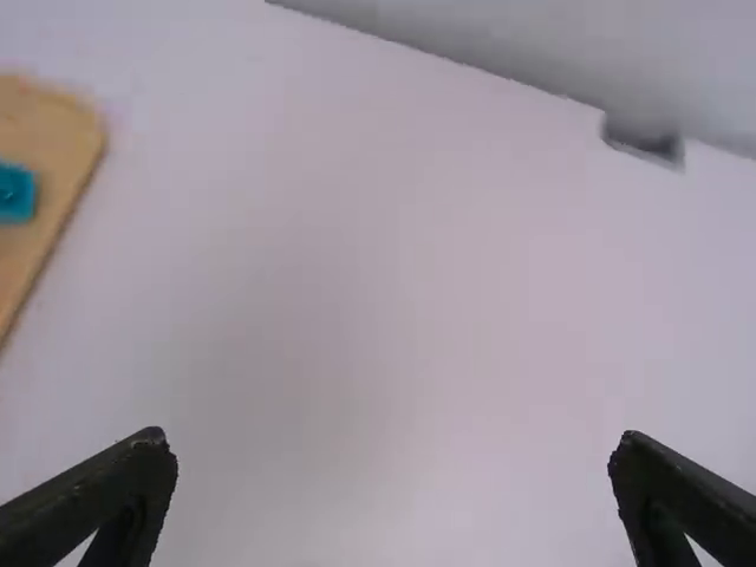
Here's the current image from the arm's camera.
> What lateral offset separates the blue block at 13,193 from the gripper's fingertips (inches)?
left: 8.9 inches
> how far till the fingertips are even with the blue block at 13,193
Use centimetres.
20.1 centimetres
